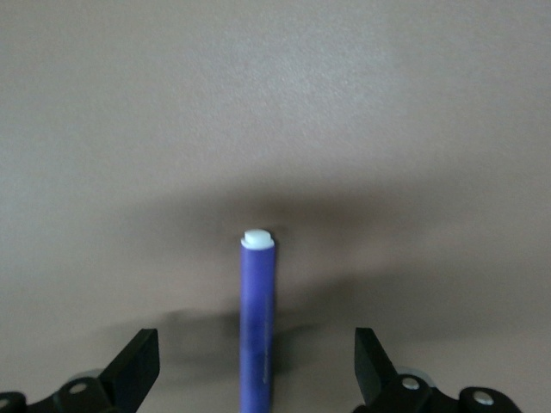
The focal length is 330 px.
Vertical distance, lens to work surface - 15.0 cm
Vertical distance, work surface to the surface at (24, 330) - 0.0 cm
